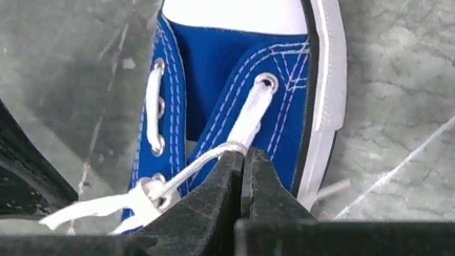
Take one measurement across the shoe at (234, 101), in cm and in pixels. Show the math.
Real size: about 8.6 cm
Endpoints: (151, 60), (331, 149)
Apparent size = sqrt((331 - 151)^2 + (149 - 60)^2) = 201 px
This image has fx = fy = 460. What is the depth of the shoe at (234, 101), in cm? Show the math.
Depth = focal length * real size / apparent size = 460 * 8.6 / 201 = 19.7 cm
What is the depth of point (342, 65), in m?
0.190
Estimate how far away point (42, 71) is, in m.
0.287
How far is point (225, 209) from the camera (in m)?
0.095
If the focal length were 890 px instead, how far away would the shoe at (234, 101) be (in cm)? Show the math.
Depth = focal length * real size / apparent size = 890 * 8.6 / 201 = 38.1 cm
